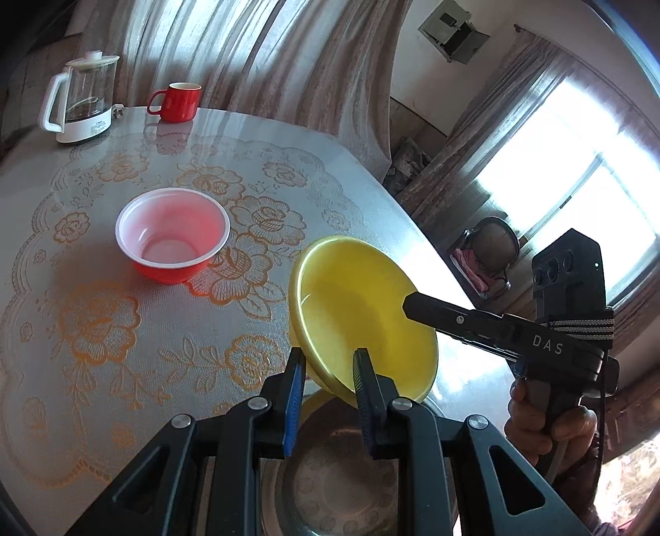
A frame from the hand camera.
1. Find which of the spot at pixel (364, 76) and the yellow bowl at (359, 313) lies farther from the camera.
the spot at pixel (364, 76)
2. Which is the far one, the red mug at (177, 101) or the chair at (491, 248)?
the chair
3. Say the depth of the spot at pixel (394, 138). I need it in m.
2.28 m
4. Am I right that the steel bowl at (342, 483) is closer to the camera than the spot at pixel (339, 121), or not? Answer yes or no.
yes
